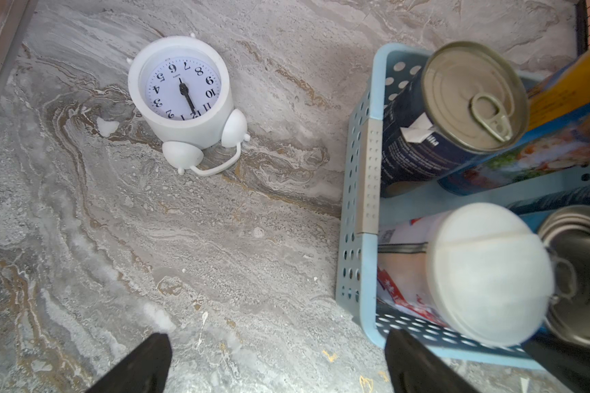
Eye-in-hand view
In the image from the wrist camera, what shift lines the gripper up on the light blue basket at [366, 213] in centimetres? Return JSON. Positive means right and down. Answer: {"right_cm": 5.9, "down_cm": -1.6}
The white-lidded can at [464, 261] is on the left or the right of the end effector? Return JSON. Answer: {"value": "right"}
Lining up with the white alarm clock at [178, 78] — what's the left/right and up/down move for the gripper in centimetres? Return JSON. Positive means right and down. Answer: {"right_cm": -9.3, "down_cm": -9.3}
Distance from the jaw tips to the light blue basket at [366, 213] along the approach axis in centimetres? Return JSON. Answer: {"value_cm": 7.2}
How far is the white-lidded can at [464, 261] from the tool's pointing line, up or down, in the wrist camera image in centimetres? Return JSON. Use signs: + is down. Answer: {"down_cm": -1.6}
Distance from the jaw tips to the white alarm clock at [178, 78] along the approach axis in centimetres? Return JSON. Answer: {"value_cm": 17.9}
